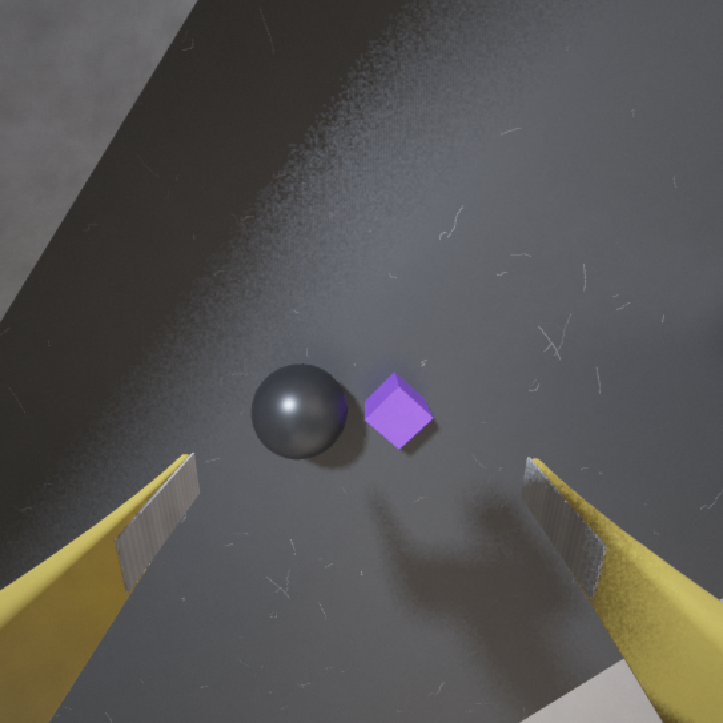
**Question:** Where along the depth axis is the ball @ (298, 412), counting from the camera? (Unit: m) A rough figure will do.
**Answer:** 0.21 m

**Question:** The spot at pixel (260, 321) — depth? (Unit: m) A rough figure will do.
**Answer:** 0.26 m

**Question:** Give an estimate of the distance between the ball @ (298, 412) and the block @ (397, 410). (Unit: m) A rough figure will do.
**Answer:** 0.07 m

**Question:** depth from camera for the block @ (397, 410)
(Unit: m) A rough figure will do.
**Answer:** 0.24 m

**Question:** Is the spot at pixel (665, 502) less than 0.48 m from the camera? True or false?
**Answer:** true

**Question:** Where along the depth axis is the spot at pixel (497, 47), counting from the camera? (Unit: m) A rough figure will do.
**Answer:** 0.21 m

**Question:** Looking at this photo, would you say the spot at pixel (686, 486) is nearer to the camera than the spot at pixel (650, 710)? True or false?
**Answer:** true

